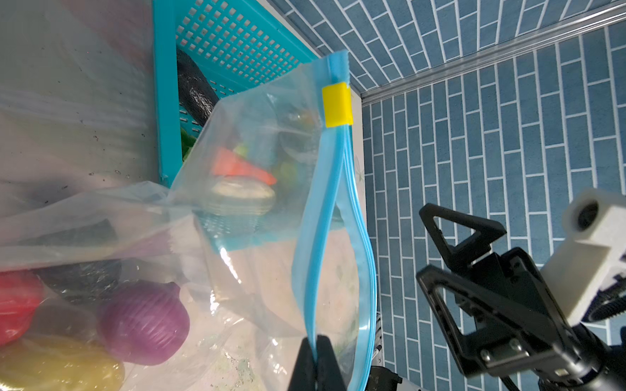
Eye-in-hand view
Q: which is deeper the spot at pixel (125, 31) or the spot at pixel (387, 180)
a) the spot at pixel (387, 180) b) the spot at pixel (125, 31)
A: a) the spot at pixel (387, 180)
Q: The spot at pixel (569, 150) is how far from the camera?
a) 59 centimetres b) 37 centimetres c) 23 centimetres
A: a) 59 centimetres
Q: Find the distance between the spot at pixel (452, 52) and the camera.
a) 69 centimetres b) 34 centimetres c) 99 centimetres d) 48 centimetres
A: a) 69 centimetres
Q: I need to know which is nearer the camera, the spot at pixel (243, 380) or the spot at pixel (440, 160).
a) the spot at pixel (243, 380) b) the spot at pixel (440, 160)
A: a) the spot at pixel (243, 380)
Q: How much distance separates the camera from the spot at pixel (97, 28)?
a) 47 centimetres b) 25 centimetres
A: b) 25 centimetres
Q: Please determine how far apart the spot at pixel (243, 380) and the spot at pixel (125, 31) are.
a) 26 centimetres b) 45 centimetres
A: b) 45 centimetres
